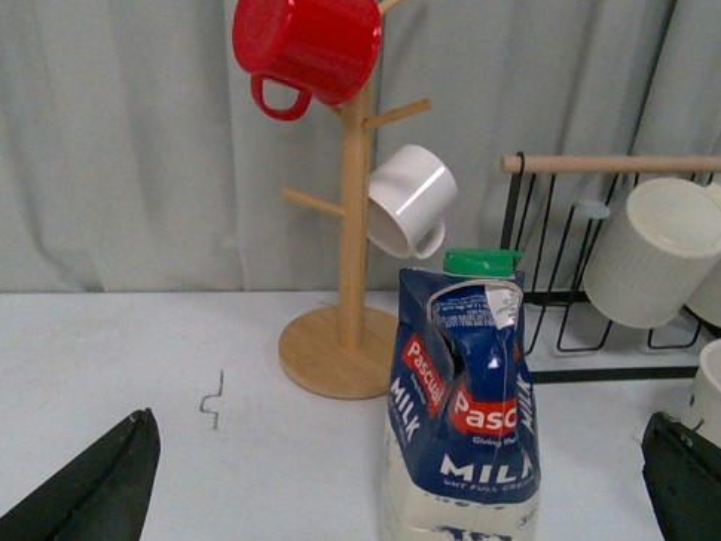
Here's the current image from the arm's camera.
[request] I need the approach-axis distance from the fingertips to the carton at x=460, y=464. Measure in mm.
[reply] Roughly 99 mm ahead of the tips.
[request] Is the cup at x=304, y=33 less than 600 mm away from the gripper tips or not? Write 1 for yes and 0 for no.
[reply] 1
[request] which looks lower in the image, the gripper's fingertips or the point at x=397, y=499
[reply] In the image, the point at x=397, y=499 appears lower than the gripper's fingertips.
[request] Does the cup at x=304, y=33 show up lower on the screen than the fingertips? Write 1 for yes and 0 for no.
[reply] 0.
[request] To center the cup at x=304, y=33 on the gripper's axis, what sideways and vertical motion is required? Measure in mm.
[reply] It's 26 mm left and 28 mm up.
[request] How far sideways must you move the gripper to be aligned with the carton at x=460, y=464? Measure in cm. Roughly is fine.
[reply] Roughly 4 cm right for the carton at x=460, y=464.
